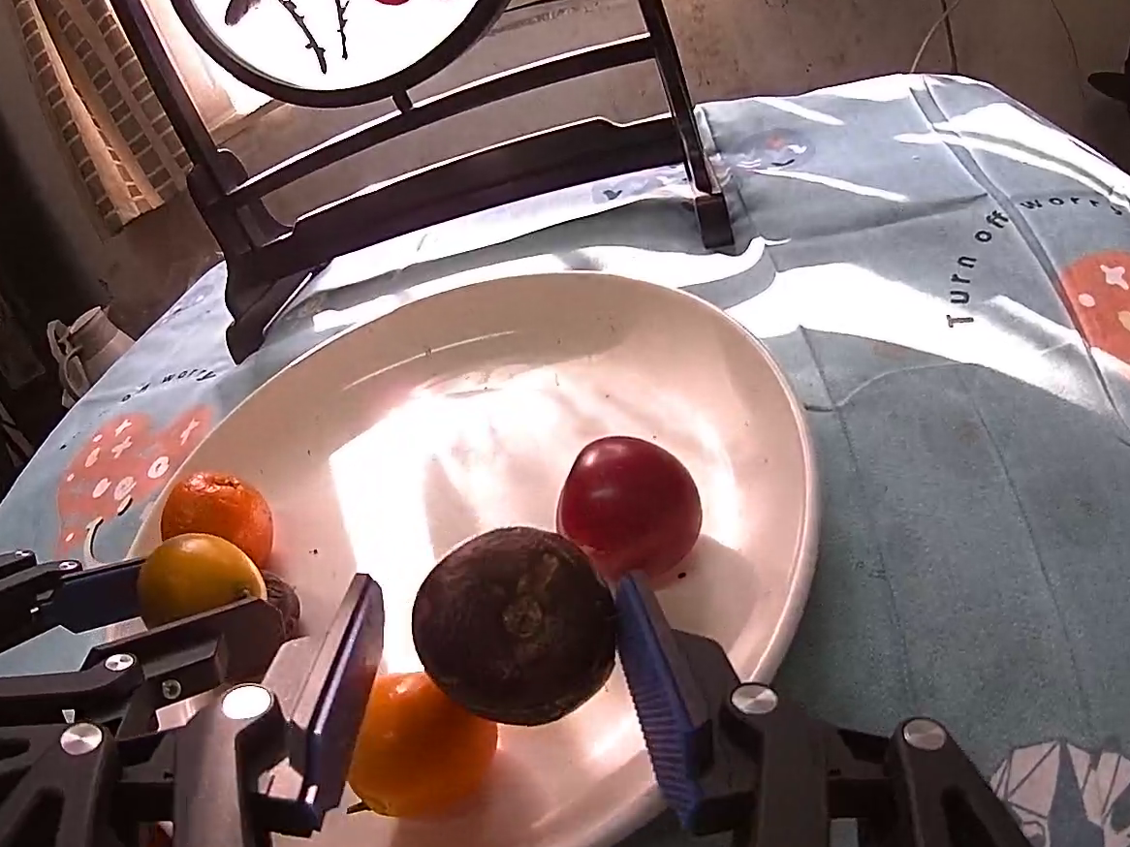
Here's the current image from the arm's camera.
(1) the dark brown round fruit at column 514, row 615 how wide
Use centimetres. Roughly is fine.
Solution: Around 4 cm, I'd say.
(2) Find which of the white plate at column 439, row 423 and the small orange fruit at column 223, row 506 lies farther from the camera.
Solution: The white plate is farther.
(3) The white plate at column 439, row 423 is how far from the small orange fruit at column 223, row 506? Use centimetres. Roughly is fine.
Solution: About 10 cm.
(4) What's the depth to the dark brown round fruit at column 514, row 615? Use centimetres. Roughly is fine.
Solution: The depth is 11 cm.
